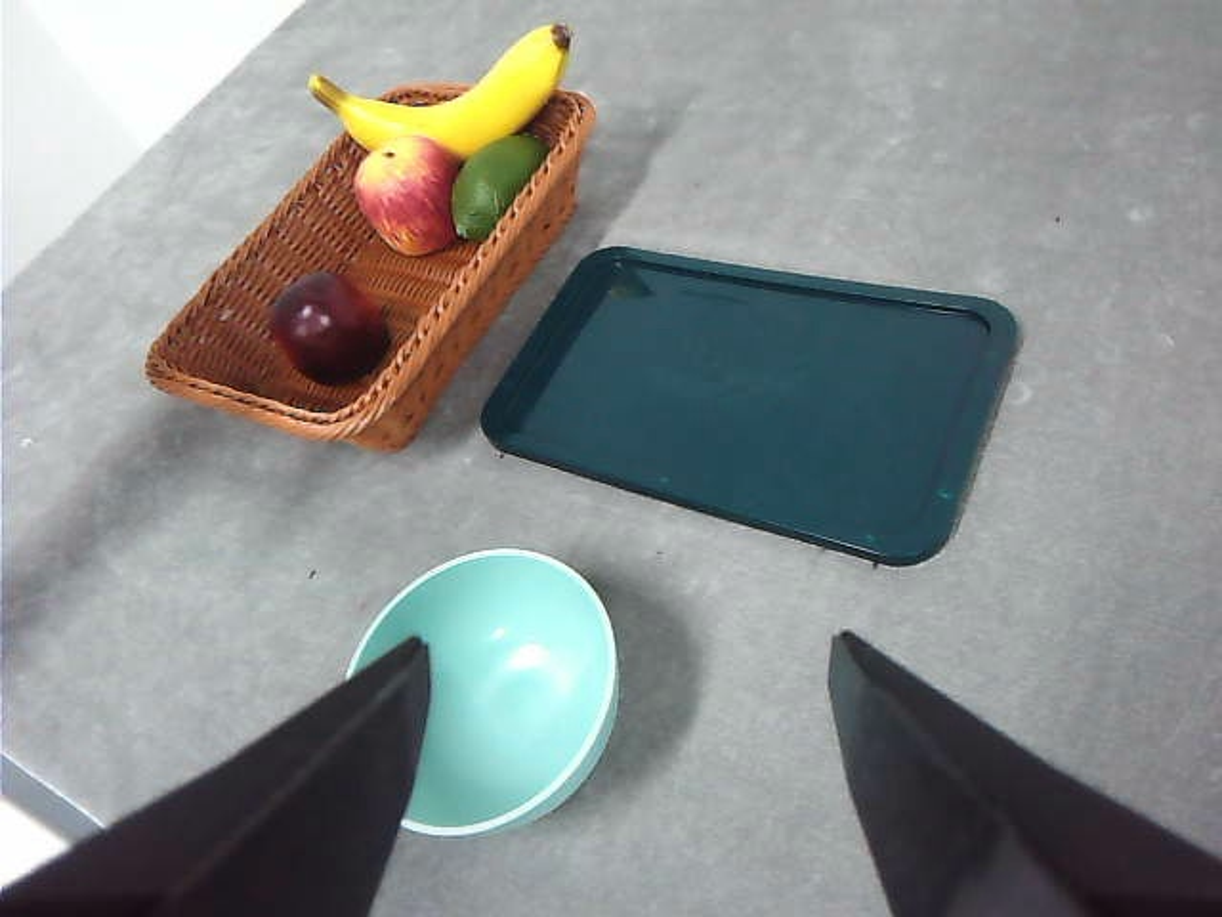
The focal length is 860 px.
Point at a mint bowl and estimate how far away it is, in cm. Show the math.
Location: (493, 690)
Endpoints: (446, 563), (540, 816)
Apparent size = sqrt((540 - 446)^2 + (816 - 563)^2) = 270 px
True size ≈ 12.0 cm
Distance from the camera = focal length * true size / apparent size = 860 * 12.0 / 270 = 38.2 cm
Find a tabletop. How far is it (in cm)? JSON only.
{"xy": [1070, 633], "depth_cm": 35.4}
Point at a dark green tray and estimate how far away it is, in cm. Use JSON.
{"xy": [755, 392], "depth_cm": 46.4}
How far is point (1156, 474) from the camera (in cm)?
38.3
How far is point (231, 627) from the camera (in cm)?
47.2
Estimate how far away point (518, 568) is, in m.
0.39
